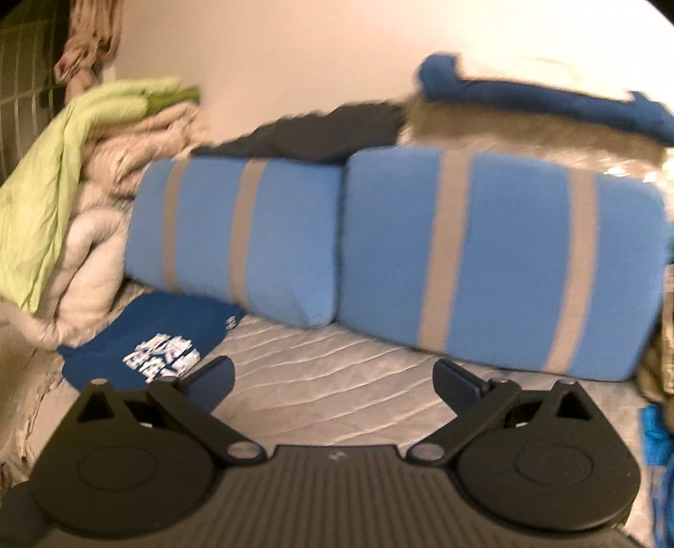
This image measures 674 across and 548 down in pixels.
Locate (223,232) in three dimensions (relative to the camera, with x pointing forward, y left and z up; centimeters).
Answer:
(61.8, 23.4, 11.0)

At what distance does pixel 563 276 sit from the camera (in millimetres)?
381

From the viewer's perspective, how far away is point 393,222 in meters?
0.495

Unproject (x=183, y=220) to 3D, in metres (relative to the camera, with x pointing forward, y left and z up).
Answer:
(0.648, 0.351, 0.148)

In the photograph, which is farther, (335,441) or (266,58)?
(266,58)

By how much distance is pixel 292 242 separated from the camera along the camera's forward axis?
578mm

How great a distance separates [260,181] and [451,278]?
40.2cm

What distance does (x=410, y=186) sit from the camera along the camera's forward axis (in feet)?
1.563

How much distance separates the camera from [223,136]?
38.06 inches

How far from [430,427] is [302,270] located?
1.152 feet

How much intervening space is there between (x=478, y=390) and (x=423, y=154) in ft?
1.563

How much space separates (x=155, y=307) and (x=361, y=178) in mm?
541

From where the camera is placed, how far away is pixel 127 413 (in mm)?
62

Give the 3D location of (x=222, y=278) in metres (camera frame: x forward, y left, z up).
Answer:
(0.645, 0.246, 0.015)

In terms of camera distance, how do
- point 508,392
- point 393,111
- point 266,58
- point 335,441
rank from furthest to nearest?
point 266,58
point 393,111
point 335,441
point 508,392

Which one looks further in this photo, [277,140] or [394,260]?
[277,140]

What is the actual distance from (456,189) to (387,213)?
0.396 feet

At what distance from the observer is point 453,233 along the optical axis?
452 mm

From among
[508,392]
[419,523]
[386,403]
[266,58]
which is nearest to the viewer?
[419,523]

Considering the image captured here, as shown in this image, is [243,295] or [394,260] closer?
[394,260]

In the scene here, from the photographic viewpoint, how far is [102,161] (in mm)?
644

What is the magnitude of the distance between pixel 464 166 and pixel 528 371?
13.90 inches

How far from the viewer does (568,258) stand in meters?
0.374
